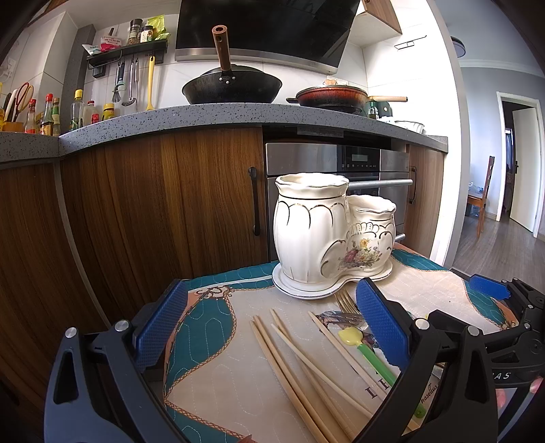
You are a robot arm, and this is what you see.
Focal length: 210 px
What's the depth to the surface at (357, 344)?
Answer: The surface at (357, 344) appears at a camera distance of 17.7cm.
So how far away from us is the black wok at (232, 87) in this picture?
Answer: The distance from the camera to the black wok at (232, 87) is 51.9cm.
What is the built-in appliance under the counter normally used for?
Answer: Baking and roasting food.
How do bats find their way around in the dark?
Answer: Many bats make high-pitched calls and listen for the echoes.
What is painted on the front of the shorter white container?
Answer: It has a small bunch of colourful flowers painted on it.
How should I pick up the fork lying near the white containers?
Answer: By the handle, away from the prongs.
